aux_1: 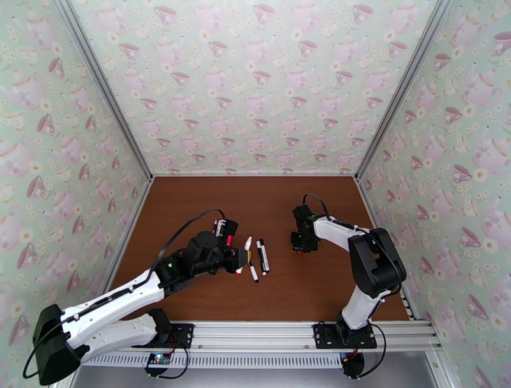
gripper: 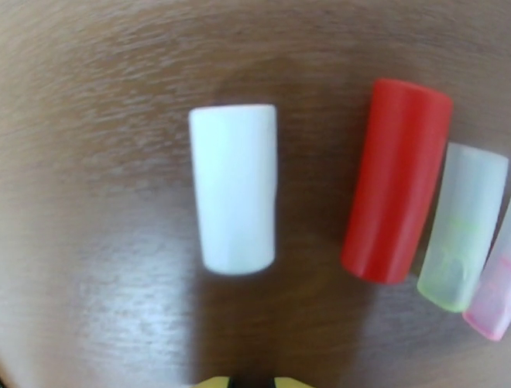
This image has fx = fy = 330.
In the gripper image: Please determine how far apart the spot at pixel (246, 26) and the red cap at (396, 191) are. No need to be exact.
Estimated: 47 millimetres.
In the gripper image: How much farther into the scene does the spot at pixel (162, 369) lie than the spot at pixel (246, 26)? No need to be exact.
By about 26 millimetres.
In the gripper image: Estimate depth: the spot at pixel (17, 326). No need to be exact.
About 95 millimetres from the camera.
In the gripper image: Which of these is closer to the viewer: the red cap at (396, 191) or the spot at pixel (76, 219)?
The red cap at (396, 191) is nearer.
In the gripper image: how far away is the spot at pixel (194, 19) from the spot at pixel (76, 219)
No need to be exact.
~60 millimetres
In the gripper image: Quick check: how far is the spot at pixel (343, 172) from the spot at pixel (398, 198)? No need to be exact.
The distance is about 16 millimetres.
